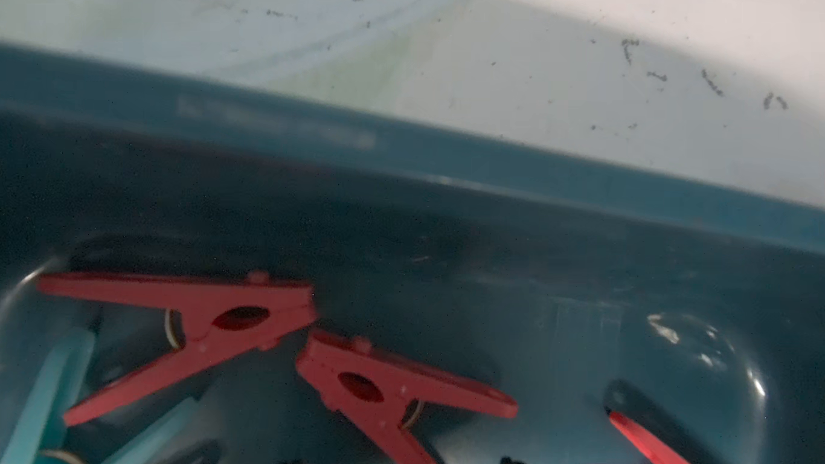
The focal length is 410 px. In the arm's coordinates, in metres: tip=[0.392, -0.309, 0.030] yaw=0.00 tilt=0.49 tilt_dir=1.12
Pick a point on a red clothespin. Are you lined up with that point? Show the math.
Red clothespin: pixel (366, 383)
Where the gripper would land: (397, 450)
Error right in the image ≈ -0.007 m
Error up in the image ≈ 0.016 m
Image right, in the arm's axes = (cos(yaw), sin(yaw)) = (cos(0.00), sin(0.00)) = (1.000, 0.000)
Image up, in the arm's axes = (-sin(yaw), cos(yaw)) = (0.000, 1.000)
Move = error right · image right + error up · image up = -0.007 · (1.000, 0.000) + 0.016 · (0.000, 1.000) = (-0.007, 0.016) m
Target = tip + move = (0.392, -0.309) + (-0.007, 0.016) = (0.385, -0.293) m
Distance to move = √((-0.007)² + 0.016²) = 0.017 m
Lined up (within 0.02 m)? 0.017 < 0.02, so yes
